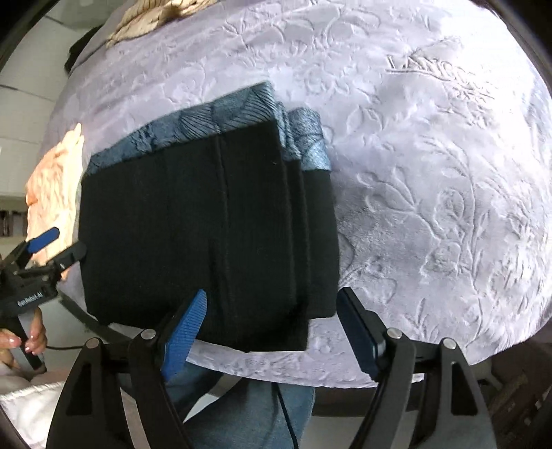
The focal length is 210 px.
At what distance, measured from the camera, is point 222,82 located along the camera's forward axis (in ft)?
0.68

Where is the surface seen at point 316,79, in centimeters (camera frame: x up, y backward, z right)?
(16.8, -18.0, 4.9)

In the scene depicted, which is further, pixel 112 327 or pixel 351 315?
pixel 112 327

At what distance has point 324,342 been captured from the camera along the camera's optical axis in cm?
17.4

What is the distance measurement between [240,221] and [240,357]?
0.465 feet

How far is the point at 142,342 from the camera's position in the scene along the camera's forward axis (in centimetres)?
6.2

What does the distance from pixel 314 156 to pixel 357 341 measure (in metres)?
0.12

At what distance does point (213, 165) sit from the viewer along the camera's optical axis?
0.15 meters

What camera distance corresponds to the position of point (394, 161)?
0.14m

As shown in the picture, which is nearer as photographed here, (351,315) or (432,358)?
(432,358)

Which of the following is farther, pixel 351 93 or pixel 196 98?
pixel 196 98

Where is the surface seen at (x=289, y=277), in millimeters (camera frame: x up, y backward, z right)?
(-27, -133, 12)

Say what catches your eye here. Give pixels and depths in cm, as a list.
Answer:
- pants [206,225]: 15.0 cm

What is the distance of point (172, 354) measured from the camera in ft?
0.21

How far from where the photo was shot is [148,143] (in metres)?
0.15

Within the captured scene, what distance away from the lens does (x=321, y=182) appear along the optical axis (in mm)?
145

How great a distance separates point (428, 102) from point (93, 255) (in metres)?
0.40

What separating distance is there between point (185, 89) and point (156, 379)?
0.31 meters
